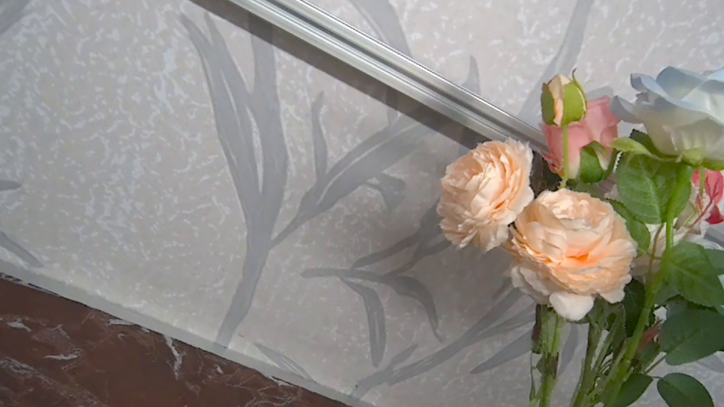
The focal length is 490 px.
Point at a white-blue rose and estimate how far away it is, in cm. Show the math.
Location: (718, 117)
Opposite edges: (712, 71), (718, 169)
Size in pixels = sqrt((718 - 712)^2 + (169 - 71)^2) = 98 px
Physical size ≈ 5.7 cm
Distance = focal length * physical size / size in pixels = 490 * 5.7 / 98 = 28.5 cm
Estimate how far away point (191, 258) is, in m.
0.62
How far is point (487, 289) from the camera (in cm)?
64.1
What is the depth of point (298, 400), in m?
0.63
